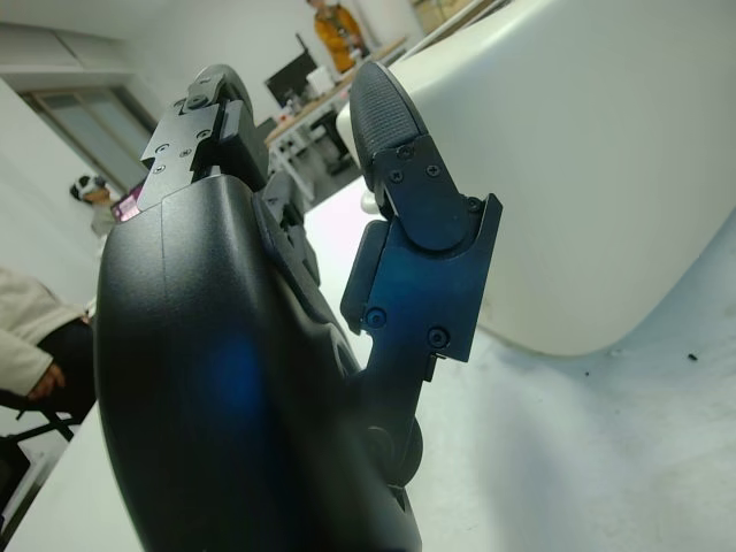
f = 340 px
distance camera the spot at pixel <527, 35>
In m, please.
0.094 m
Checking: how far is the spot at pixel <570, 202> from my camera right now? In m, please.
0.118 m
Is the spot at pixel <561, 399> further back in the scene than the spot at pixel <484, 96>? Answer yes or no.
Yes
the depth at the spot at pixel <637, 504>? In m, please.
0.109 m
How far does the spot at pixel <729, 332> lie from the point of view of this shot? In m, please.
0.127 m
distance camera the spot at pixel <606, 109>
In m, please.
0.109 m
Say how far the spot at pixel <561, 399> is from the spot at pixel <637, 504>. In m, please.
0.044 m
